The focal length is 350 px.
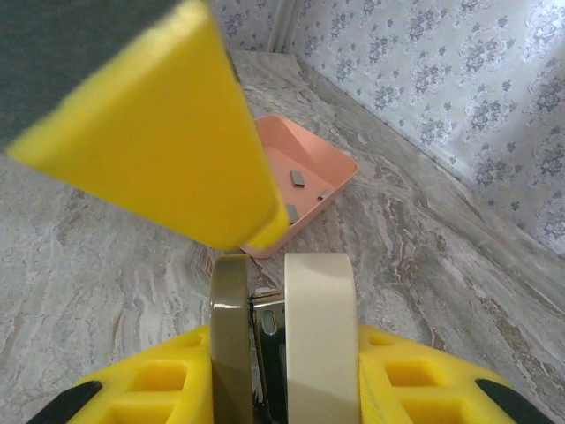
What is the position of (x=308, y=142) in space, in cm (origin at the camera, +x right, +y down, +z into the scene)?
(3.0, -8.5, 42.3)

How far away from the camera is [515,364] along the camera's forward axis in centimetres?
30.3

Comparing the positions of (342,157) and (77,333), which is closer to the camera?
(77,333)

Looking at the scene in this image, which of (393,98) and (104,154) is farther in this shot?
(393,98)

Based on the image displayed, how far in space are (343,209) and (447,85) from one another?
31.6cm

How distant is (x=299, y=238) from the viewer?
0.344 metres

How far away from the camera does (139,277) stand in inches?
10.20

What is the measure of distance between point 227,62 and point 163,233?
0.268m

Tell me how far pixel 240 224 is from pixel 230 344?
2.5cm

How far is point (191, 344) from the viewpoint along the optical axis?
8.0 cm

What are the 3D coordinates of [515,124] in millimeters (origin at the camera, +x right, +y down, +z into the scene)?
(330, -126, 487)

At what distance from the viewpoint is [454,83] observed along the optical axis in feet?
1.774

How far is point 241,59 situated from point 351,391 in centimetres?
69.7

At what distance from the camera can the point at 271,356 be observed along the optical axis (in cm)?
7.6

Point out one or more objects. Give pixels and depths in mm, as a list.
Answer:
- salmon tray [282,146]: 442 mm
- stapler [273,353]: 76 mm

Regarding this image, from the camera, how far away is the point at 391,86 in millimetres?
628

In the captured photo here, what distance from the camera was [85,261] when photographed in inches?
10.08

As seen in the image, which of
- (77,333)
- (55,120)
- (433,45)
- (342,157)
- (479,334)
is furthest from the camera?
(433,45)
